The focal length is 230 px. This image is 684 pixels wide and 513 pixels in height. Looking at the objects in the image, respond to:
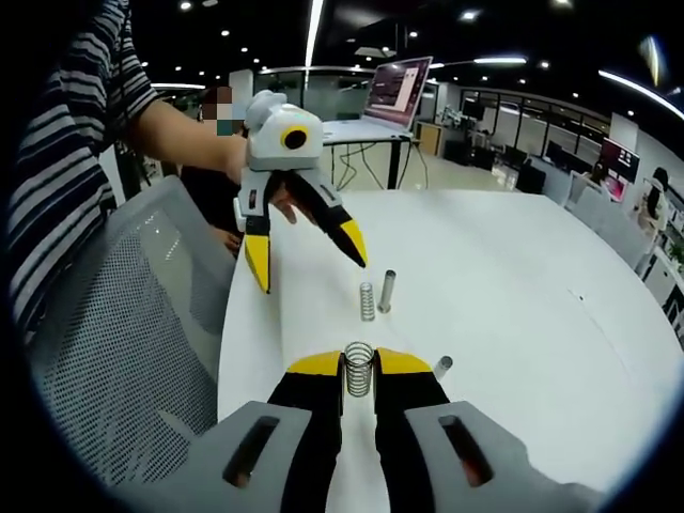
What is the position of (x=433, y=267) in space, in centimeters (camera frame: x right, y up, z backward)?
(13.0, -2.3, -33.7)

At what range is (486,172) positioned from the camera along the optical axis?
4.024 m

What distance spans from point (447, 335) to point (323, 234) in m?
0.267

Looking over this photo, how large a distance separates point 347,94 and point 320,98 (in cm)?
64.7

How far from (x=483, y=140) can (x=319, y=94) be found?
12.440ft

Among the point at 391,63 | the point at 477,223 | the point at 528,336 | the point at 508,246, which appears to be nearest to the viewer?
the point at 528,336

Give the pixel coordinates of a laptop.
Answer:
[398, 91]

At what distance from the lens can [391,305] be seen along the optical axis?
275 millimetres

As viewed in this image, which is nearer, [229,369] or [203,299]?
[229,369]

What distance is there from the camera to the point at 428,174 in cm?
330.3

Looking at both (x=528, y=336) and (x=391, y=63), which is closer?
(x=528, y=336)

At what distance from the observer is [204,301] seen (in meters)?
0.245

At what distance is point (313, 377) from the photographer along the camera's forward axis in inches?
3.17

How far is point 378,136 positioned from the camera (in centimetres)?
52.5

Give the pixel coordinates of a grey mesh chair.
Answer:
(139,320)

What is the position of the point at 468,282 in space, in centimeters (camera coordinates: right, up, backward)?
(17.9, -4.5, -30.9)

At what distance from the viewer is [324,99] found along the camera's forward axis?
4.291m

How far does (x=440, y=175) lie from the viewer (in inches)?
130.99

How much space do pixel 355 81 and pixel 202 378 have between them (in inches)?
226.07
